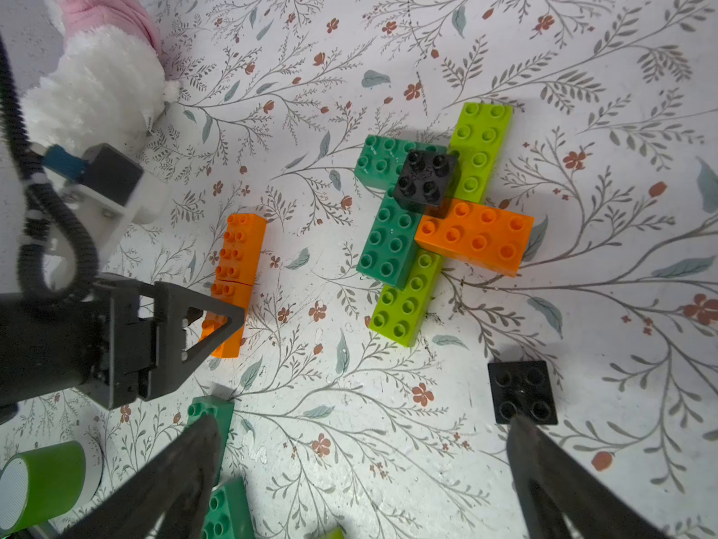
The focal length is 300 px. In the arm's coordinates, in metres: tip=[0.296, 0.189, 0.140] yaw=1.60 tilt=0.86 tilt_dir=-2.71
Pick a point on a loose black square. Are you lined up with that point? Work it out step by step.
Loose black square: pixel (522, 392)
Going straight down, the gripper lands at: (443, 399)
Offset right in the image ≈ 0.049 m
Offset up in the image ≈ 0.008 m
Image right, in the arm's axes = (cos(yaw), sin(yaw)) = (cos(1.60), sin(1.60)) = (-0.029, 1.000)
Image up, in the arm's axes = (-sin(yaw), cos(yaw)) = (-1.000, -0.029)
Move = offset right · image right + offset up · image up = 0.049 · (-0.029, 1.000) + 0.008 · (-1.000, -0.029) = (-0.009, 0.049) m
New position = tip + move = (0.296, 0.189) + (-0.009, 0.049) = (0.287, 0.238) m
Length of the move = √((-0.009)² + 0.049²) = 0.050 m
Lined up (within 0.02 m)? 0.050 ≥ 0.02, so no
